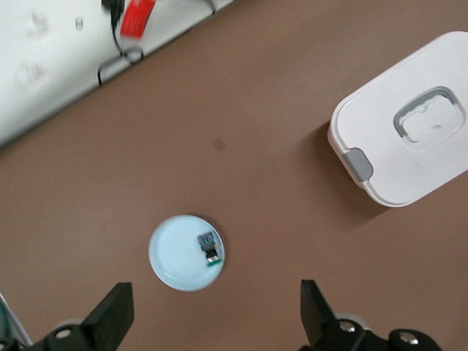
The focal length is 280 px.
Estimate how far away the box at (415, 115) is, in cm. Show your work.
Real span: about 23.6 cm
Edge pixels: (387, 70), (454, 177)
Span in pixels = sqrt((454 - 387)^2 + (177 - 70)^2) = 126 px
Distance from the camera = focal length * real span / span in pixels = 280 * 23.6 / 126 = 52.4 cm
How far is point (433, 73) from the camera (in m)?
0.518
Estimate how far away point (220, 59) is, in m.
0.699
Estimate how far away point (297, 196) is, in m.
0.693
